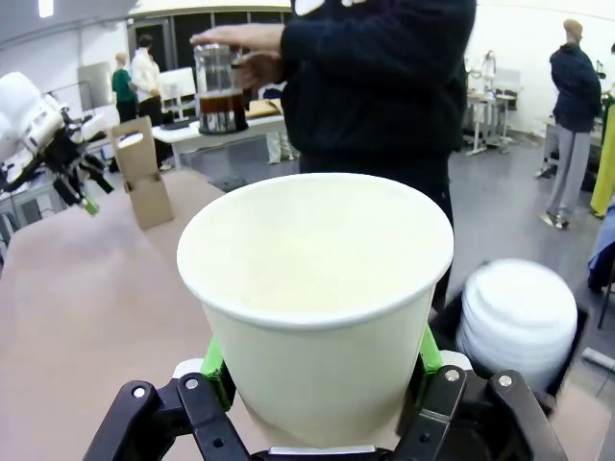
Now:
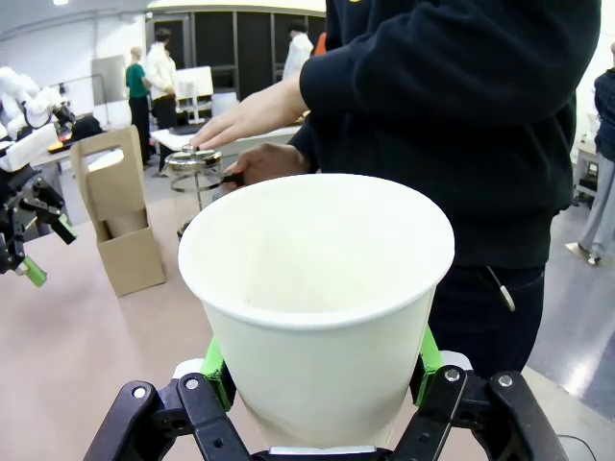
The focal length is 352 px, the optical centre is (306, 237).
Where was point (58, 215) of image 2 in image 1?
[102, 174]
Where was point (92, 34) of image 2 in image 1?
[77, 42]
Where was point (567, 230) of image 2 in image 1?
[539, 200]
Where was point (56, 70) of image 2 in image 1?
[45, 79]
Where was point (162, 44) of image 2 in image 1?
[146, 49]
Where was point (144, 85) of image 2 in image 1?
[130, 89]
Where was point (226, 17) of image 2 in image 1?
[204, 19]
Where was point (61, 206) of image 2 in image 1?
[103, 169]
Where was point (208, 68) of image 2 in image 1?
[189, 69]
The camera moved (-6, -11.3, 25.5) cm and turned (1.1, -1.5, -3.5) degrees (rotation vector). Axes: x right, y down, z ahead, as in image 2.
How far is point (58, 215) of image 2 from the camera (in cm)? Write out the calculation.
Match in image 1: (102, 174)
Lens distortion: too large to triangulate
Depth ≈ 40.0 cm
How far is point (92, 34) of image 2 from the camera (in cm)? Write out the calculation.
Match in image 1: (77, 42)
Lens distortion: too large to triangulate
Depth ≈ 443.2 cm
